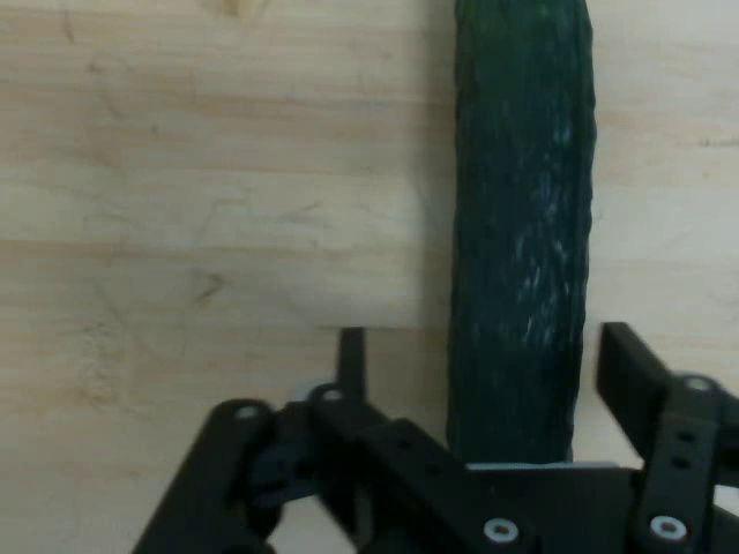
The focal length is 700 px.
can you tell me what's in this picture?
a long dark green cucumber lies on a light wooden surface, with a black robot gripper at the bottom of the view.
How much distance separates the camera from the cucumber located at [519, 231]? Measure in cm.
19.3
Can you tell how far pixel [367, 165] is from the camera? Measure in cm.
23.4
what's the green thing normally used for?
eating, like in salads
